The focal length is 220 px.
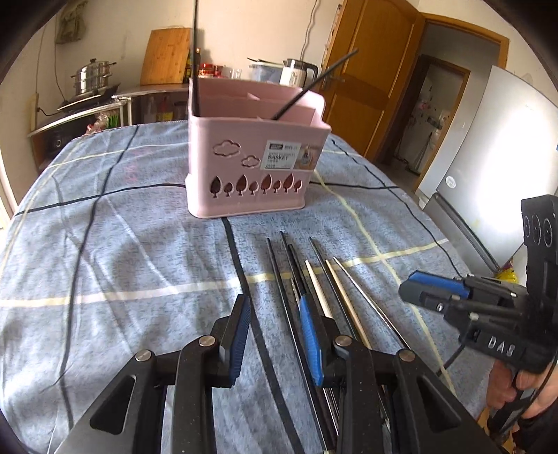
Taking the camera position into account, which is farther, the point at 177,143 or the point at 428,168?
the point at 428,168

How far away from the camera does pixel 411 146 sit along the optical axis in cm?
281.2

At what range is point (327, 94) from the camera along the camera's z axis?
1.160 metres

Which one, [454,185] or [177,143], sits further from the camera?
[454,185]

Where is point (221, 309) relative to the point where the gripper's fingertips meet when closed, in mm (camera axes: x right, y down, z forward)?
(-42, 15, 27)

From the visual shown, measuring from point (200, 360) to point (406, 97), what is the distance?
135.76 inches

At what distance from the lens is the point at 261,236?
0.221 m

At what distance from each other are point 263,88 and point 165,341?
11.37 inches

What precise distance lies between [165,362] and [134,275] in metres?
0.123

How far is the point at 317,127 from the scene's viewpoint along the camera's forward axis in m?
0.194

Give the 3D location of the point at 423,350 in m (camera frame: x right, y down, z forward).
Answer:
(0.150, 0.108, 0.162)

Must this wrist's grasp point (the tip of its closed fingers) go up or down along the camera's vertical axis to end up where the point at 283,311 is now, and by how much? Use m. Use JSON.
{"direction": "down", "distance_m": 0.020}

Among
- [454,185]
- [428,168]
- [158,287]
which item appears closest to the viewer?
[158,287]

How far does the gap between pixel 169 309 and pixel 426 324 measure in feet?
0.834

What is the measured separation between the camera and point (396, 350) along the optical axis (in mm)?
160

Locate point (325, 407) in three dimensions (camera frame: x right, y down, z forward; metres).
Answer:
(0.035, 0.117, 0.119)

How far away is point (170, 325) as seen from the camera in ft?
0.449

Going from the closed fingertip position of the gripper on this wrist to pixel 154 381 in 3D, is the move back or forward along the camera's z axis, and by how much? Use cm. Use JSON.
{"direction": "back", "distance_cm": 7.4}

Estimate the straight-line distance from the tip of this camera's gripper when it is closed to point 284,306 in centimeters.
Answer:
4.5

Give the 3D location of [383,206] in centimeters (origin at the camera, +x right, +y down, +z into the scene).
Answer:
(18.1, -6.5, 32.9)

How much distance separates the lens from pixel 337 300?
18.7 cm

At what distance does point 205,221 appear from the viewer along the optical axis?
0.710 ft

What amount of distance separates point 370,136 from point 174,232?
184.1 centimetres

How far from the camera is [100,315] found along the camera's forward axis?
121 mm

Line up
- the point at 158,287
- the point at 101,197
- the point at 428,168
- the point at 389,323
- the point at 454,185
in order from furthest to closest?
the point at 428,168
the point at 454,185
the point at 101,197
the point at 389,323
the point at 158,287

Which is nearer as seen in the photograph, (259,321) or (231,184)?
(259,321)

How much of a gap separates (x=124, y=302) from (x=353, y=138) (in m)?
1.802
